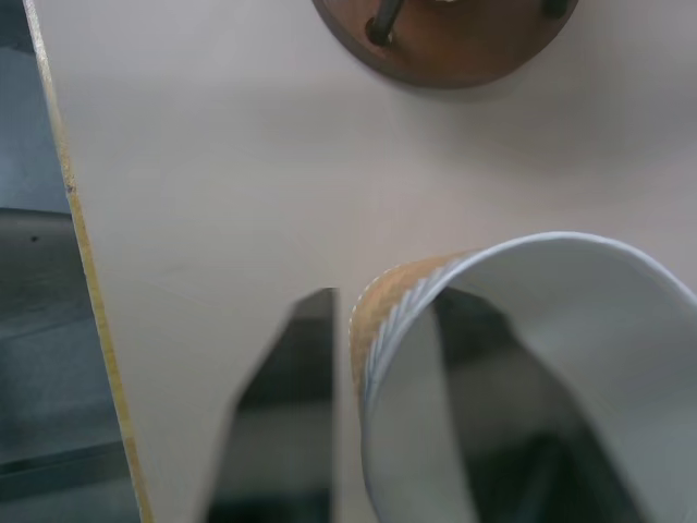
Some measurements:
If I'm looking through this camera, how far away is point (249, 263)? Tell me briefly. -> The camera is 15.1 cm from point (249, 263).
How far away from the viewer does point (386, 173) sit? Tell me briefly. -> Point (386, 173) sits about 15.6 cm away.
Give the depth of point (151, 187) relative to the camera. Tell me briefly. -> Estimated at 14.6 cm.
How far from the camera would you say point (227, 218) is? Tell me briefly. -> 15.0 cm from the camera.
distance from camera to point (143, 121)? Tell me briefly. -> 14.5 cm.
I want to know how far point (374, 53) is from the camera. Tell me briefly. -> Roughly 14.8 cm from the viewpoint.
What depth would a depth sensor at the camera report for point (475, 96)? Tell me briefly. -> 15.8 cm or so.
